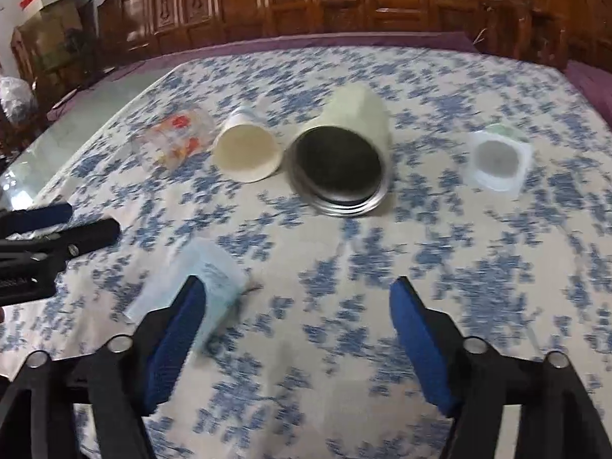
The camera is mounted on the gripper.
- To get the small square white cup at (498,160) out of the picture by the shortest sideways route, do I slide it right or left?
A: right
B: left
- A
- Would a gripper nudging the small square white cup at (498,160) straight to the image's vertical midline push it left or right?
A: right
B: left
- B
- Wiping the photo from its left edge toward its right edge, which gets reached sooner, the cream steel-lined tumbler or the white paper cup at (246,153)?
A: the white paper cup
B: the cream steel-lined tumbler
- A
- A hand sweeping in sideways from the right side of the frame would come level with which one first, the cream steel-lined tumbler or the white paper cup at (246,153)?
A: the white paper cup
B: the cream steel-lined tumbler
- B
